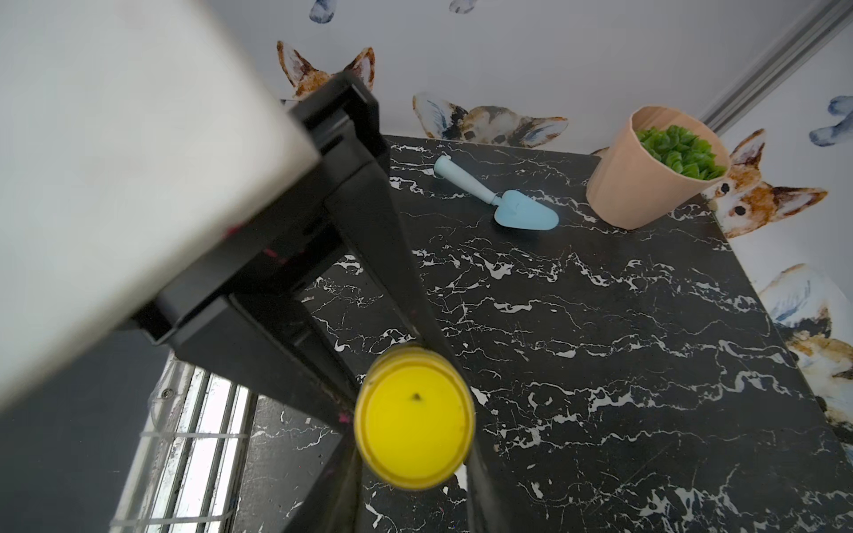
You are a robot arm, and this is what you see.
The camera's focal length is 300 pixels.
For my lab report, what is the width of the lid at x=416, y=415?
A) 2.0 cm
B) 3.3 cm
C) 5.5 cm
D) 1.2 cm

B

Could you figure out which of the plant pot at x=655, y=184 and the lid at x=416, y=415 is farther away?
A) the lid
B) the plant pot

B

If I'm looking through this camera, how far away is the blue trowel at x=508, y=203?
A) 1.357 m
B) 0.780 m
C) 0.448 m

C

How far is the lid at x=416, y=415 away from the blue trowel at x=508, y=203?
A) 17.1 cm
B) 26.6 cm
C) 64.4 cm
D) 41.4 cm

D

